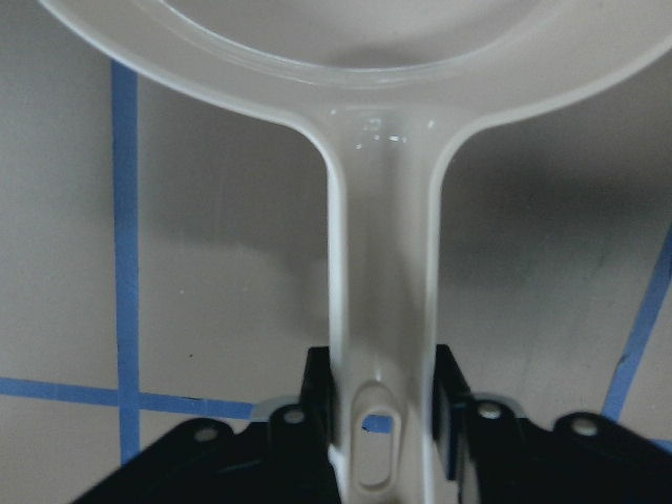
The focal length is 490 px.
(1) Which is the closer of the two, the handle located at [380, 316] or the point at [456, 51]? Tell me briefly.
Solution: the handle located at [380, 316]
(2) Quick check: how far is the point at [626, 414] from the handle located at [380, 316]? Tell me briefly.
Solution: Approximately 17.8 cm.
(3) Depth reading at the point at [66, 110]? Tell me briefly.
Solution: It's about 19.3 cm away.
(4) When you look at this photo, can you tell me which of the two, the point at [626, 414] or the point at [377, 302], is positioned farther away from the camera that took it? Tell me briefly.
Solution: The point at [626, 414].
